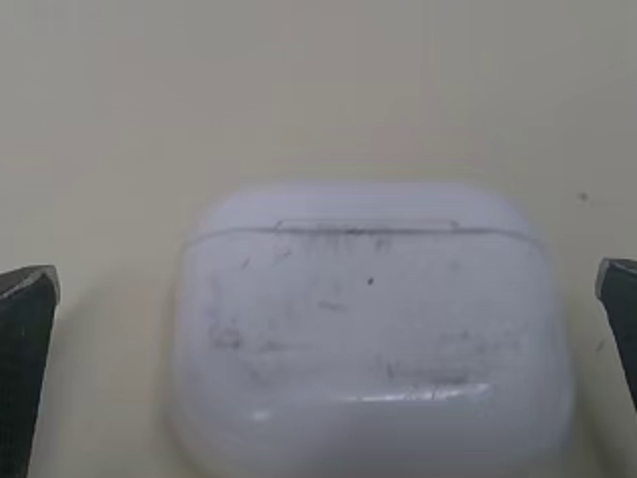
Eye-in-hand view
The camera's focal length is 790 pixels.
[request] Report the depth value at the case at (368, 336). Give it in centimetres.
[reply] 9.1 centimetres.
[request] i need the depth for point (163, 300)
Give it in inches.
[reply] 4.5 inches.
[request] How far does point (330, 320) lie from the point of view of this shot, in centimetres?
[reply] 9.2 centimetres.
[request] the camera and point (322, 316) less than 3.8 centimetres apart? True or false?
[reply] False.
